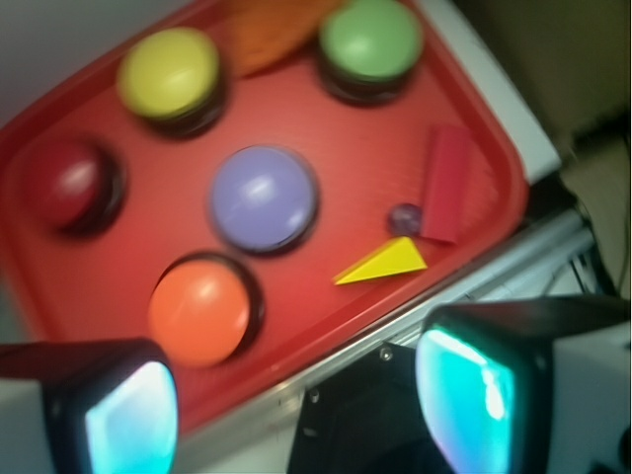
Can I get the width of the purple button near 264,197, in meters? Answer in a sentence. The true width of the purple button near 264,197 is 0.079 metres.
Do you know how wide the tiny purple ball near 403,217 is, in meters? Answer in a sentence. In reality, the tiny purple ball near 403,217 is 0.024 metres wide.
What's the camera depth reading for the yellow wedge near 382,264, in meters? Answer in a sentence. The camera sees the yellow wedge near 382,264 at a depth of 0.231 metres.
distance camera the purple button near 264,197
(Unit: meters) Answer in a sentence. Seen from the camera, the purple button near 264,197 lies at a depth of 0.233 metres.
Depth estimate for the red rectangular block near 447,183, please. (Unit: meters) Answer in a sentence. From the lens, the red rectangular block near 447,183 is about 0.250 metres away.
